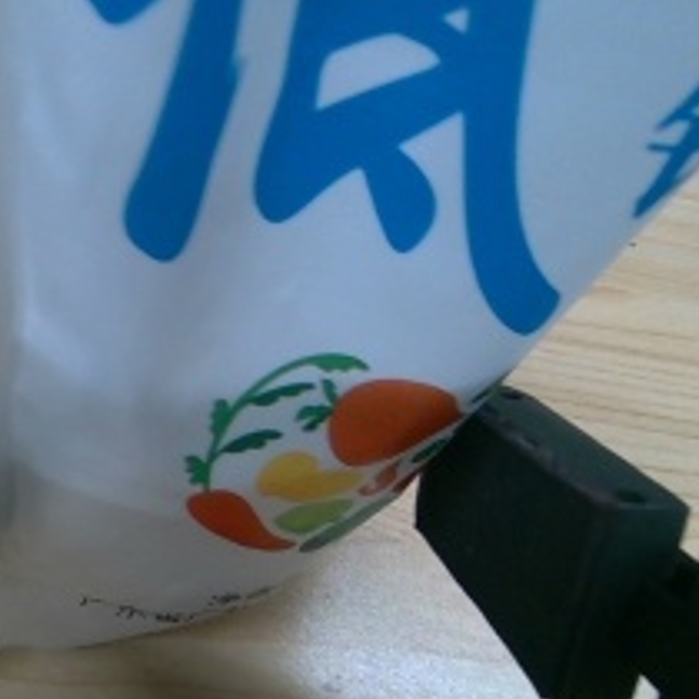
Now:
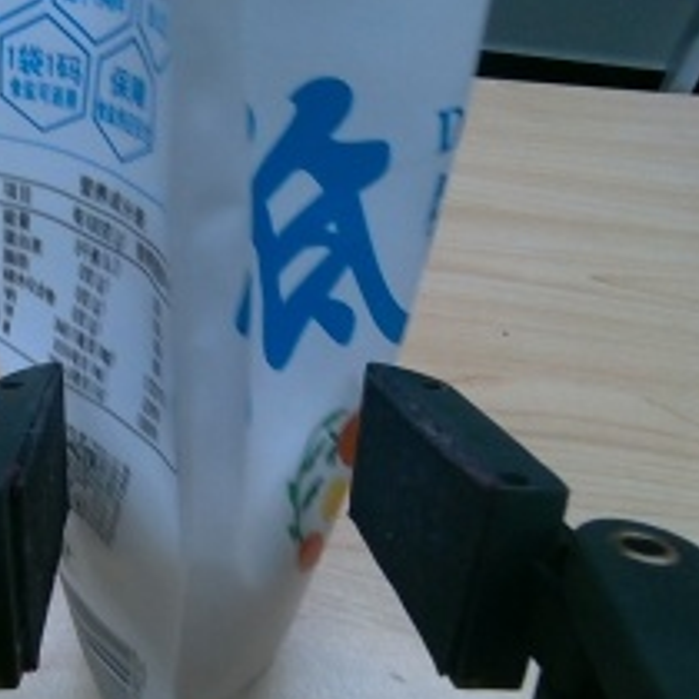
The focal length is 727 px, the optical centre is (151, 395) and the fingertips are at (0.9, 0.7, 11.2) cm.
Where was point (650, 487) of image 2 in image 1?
out of view
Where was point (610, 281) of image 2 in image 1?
out of view
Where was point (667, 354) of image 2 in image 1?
out of view
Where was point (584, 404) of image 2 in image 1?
out of view
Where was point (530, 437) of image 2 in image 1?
[662, 362]
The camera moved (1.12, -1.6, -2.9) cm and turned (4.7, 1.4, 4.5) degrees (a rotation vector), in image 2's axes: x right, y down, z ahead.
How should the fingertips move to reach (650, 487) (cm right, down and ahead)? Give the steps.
Match in image 1: out of view, so can't triangulate
Depth ≈ 19.9 cm
Right of the camera = (x − centre x) × depth ÷ focal length = (650 − 151) × 19.9 ÷ 727 = 13.7 cm
Down from the camera = (y − centre y) × depth ÷ focal length = (487 − 395) × 19.9 ÷ 727 = 2.5 cm
Offset = (right, down, depth) − fingertips = (13.7, 2.5, 19.9) − (0.9, 0.7, 11.2) = (12.8, 1.8, 8.7) cm
Is that point where the fingertips would close? no
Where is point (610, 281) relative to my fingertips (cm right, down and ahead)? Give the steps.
Match in image 1: out of view, so can't triangulate
Depth ≈ 26.2 cm
Right of the camera ≈ 16.7 cm
Down from the camera ≈ -4.2 cm
Offset = (right, down, depth) − fingertips = (16.7, -4.2, 26.2) − (0.9, 0.7, 11.2) = (15.8, -4.9, 15.0) cm
Is that point where the fingertips would close? no
